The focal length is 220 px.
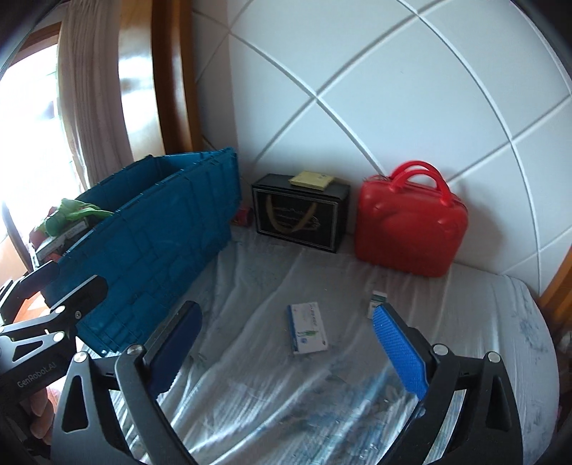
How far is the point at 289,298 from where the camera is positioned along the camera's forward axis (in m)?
0.508

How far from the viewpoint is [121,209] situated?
0.949ft

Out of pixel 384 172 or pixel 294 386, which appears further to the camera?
pixel 384 172

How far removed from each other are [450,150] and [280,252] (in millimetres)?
575

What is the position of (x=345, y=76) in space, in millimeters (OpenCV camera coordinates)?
(160, -438, 443)

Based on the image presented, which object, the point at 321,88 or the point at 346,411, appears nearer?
the point at 346,411

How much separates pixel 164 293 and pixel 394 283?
552 millimetres

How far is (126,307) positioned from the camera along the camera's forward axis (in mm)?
305

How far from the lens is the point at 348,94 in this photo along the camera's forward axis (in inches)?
18.61

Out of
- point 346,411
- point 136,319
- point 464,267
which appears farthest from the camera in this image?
point 464,267

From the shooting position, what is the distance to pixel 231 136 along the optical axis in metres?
0.703

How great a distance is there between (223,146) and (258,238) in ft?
1.239

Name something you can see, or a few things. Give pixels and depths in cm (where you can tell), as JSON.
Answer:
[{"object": "small carton", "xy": [377, 300]}, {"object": "flat box", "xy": [307, 327], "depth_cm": 42.5}, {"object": "crate", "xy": [150, 229], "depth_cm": 34.1}]

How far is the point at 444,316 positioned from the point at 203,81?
104.6 centimetres

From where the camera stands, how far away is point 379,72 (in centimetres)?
39.7

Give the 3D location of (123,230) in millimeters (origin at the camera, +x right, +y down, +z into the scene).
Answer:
(-263, -19, 284)

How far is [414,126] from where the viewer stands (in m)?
0.441

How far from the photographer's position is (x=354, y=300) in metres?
0.492
